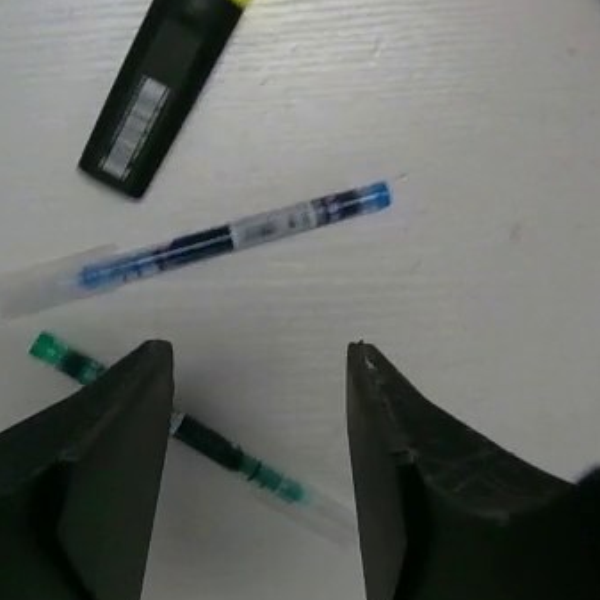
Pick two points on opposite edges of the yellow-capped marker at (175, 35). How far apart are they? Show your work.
Physical size ≈ 2.6 cm
Edge pixels: (145, 19), (217, 58)
Size in pixels = sqrt((217 - 145)^2 + (58 - 19)^2) = 82 px
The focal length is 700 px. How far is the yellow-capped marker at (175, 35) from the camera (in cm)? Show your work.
Depth = focal length * physical size / size in pixels = 700 * 2.6 / 82 = 22.2 cm
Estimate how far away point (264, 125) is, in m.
0.25
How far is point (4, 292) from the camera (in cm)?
24.5
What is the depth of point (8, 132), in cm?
23.7
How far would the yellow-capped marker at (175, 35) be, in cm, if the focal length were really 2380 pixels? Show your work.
Depth = focal length * physical size / size in pixels = 2380 * 2.6 / 82 = 75.5 cm
